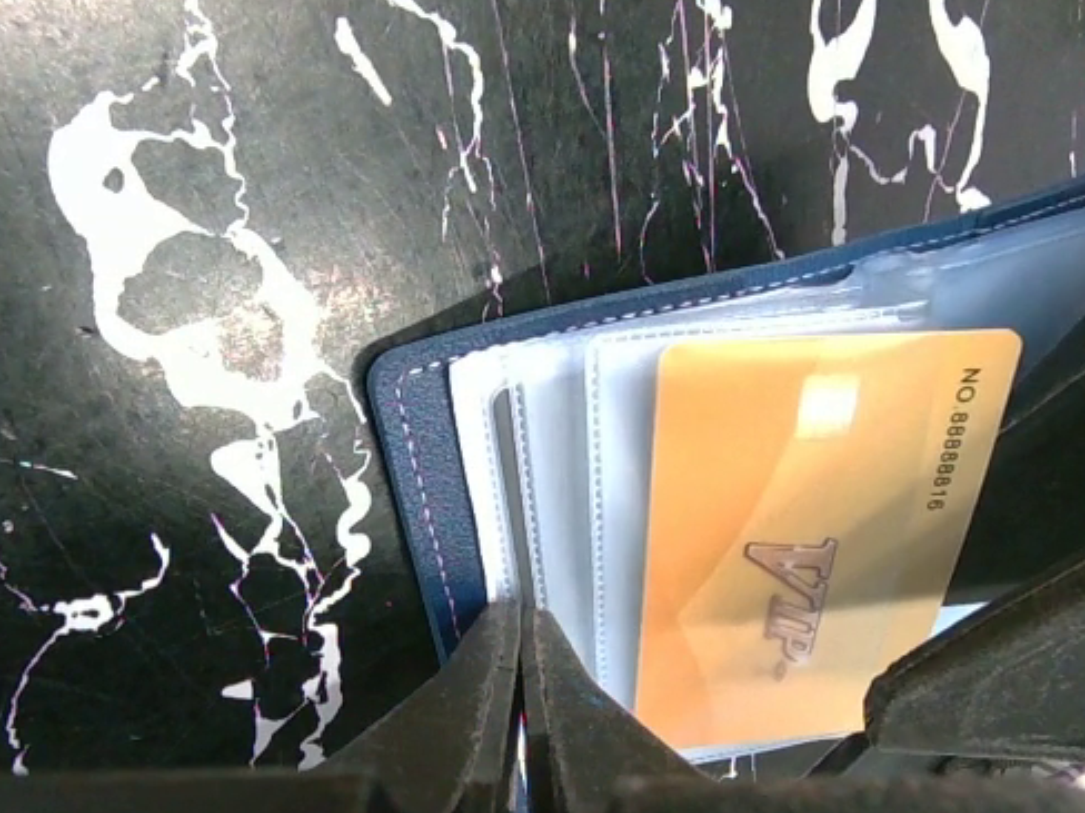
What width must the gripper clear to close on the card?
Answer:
roughly 5.4 centimeters
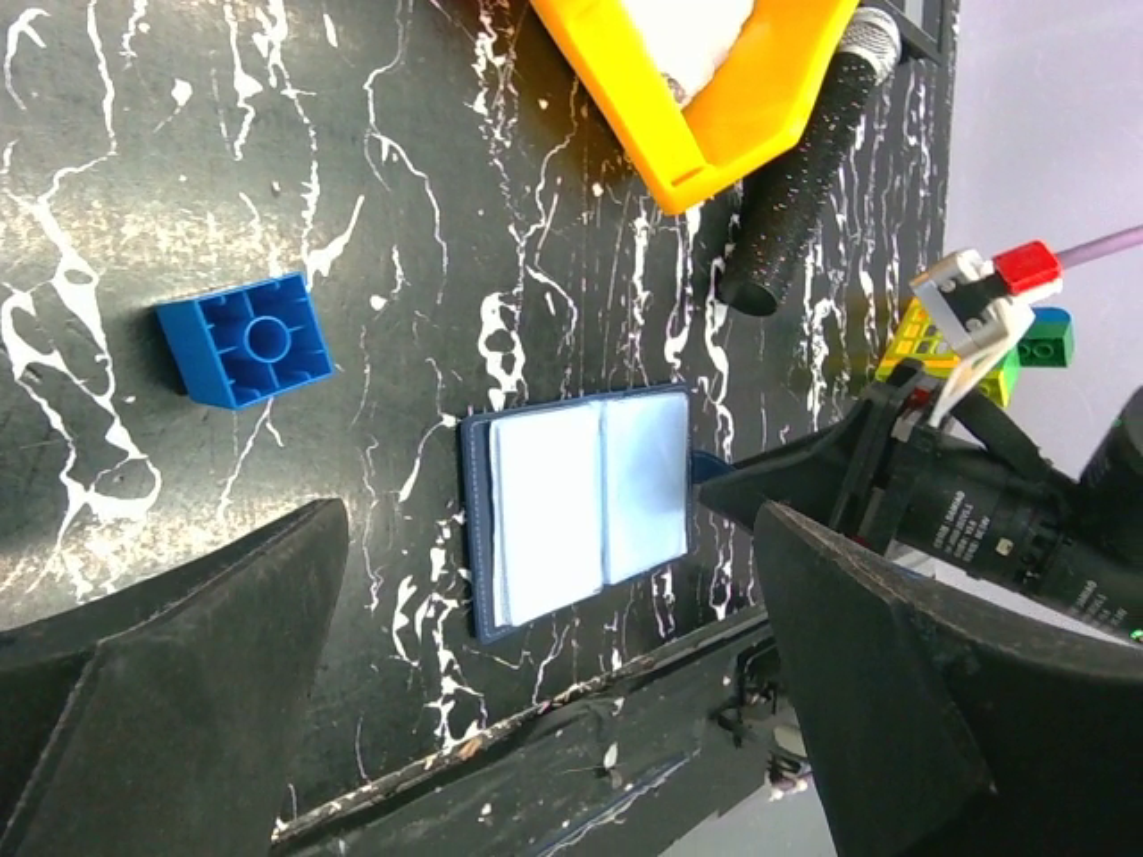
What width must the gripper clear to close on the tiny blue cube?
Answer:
roughly 3.2 centimeters
